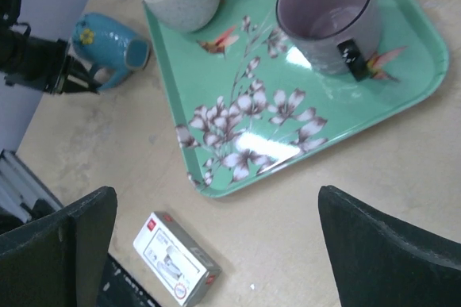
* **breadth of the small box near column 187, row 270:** 6.0 cm.
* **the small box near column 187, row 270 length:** 11.3 cm.
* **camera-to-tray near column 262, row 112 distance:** 41.9 cm.
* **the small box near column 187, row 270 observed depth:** 39.2 cm.
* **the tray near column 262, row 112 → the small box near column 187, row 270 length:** 20.6 cm.
